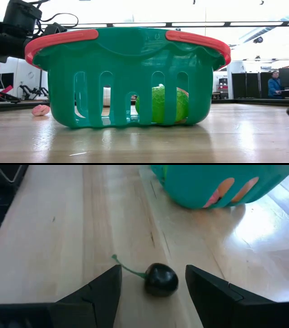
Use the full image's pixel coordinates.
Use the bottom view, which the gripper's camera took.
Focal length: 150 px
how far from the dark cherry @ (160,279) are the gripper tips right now 1.1 centimetres
